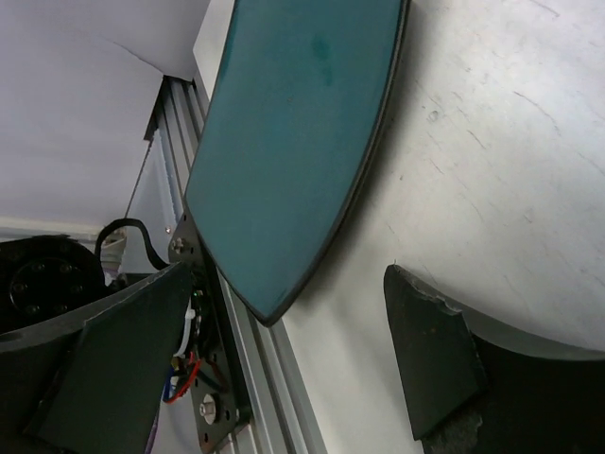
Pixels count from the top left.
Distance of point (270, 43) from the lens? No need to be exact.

22 centimeters

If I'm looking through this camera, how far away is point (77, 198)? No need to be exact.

54 centimeters

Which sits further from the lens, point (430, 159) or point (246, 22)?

point (246, 22)

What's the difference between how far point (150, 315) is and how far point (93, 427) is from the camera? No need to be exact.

3 centimeters

